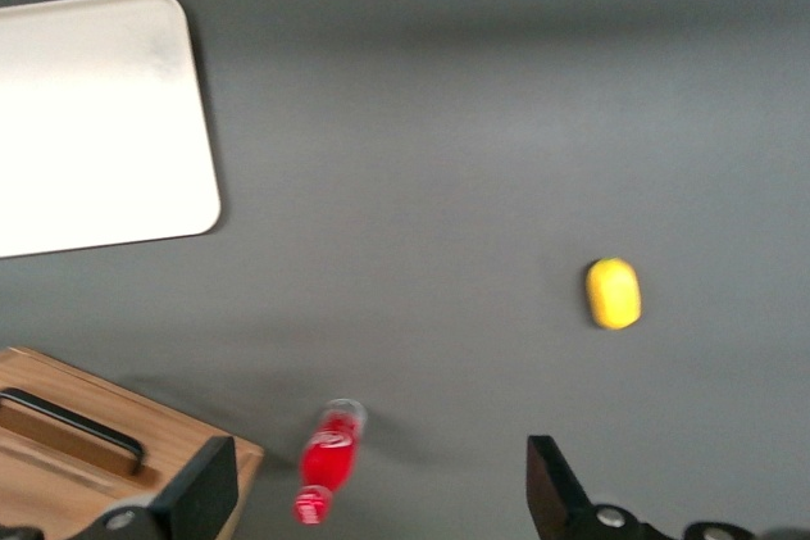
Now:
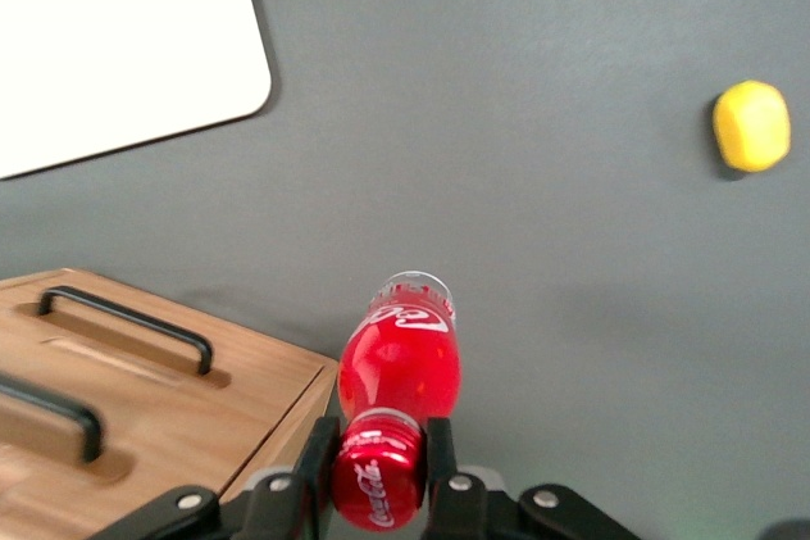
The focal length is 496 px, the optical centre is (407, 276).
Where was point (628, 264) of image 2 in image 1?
[515, 388]
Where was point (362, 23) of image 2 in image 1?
[304, 169]
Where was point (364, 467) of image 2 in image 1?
moved
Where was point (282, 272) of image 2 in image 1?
[217, 368]
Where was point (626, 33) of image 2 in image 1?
[524, 204]
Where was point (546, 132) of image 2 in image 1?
[454, 275]
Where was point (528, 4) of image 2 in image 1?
[446, 171]
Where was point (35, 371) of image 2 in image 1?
out of view
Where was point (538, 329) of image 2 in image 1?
[437, 434]
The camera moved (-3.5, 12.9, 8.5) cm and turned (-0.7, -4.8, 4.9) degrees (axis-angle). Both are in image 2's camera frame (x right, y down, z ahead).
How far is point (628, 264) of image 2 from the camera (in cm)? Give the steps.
In image 1: (515, 388)
Lens distortion: small
With the camera's turn undone = (515, 388) rotated by (0.7, 4.8, -4.9) degrees = (568, 373)
Parallax in y = 373 - 264 = 109 px
Pixels from centre = 373 - 276 = 97 px
Depth = (focal length * move down - pixels from centre * move ahead) / parallax = (496 * 12.9 - 97 * 8.5) / 109 = (6398.4 - 824.5) / 109 = 5573.9 / 109 = 51.1 cm
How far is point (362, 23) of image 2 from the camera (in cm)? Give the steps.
In image 1: (304, 169)
Lens distortion: small
With the camera's turn undone = (304, 169) rotated by (0.7, 4.8, -4.9) degrees = (338, 172)
Parallax in y = 172 - 23 = 149 px
Pixels from centre = 172 - 276 = -104 px
Depth = (focal length * move down - pixels from centre * move ahead) / parallax = (496 * 12.9 - (-104) * 8.5) / 149 = (6398.4 - (-884)) / 149 = 7282.4 / 149 = 48.9 cm
